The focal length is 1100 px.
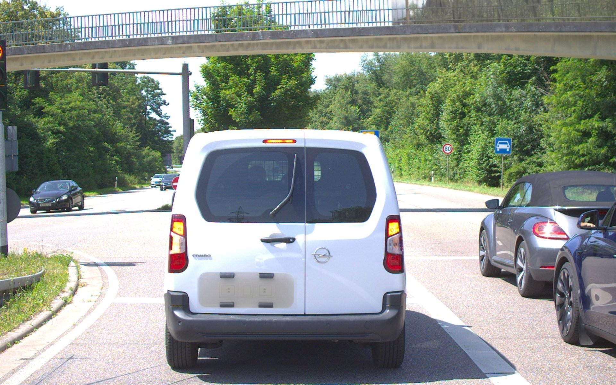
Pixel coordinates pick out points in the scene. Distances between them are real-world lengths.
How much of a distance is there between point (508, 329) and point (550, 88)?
51.7 metres

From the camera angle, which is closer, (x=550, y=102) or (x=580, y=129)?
(x=580, y=129)

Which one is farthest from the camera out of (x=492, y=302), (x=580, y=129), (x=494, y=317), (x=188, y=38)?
(x=580, y=129)

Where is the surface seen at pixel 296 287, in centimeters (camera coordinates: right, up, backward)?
(-6, -69, -770)

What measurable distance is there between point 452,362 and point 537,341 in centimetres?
148

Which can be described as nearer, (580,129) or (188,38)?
(188,38)

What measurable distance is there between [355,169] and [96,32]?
113 ft

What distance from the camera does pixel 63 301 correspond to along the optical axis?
1210cm

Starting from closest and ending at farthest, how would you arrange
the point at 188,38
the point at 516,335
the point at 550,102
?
the point at 516,335 → the point at 188,38 → the point at 550,102

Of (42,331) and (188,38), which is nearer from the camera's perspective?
(42,331)

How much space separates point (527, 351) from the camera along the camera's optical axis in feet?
30.5

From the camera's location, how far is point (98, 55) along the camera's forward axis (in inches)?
1632

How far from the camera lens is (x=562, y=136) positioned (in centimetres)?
4879

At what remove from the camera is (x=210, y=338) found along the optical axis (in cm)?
766

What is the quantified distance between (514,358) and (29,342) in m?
4.18

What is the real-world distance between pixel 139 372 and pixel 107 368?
0.31 meters

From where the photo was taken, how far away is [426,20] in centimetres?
3693

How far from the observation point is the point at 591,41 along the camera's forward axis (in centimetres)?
3617

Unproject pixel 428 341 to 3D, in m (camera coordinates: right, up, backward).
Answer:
(1.08, -1.35, -9.73)

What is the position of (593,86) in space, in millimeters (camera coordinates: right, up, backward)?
(12443, 4408, -47594)

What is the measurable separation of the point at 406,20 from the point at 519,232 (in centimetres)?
2714

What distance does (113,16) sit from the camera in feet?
132

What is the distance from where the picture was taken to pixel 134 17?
131 ft
